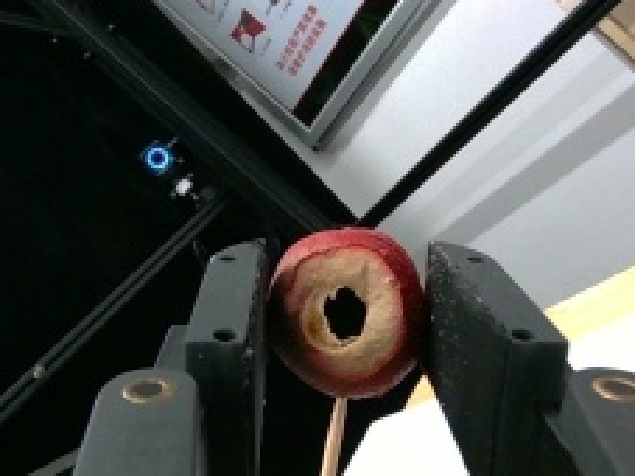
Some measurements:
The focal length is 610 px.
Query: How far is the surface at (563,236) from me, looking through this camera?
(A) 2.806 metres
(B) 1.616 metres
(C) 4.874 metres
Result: B
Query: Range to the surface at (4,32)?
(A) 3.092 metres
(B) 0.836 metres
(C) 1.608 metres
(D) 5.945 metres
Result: C
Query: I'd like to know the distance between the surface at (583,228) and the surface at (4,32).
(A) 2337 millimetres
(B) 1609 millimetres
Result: B
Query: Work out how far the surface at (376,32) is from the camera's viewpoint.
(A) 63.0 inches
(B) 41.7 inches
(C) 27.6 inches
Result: A
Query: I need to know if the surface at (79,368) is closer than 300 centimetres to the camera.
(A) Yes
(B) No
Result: A
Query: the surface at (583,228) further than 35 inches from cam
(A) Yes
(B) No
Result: A
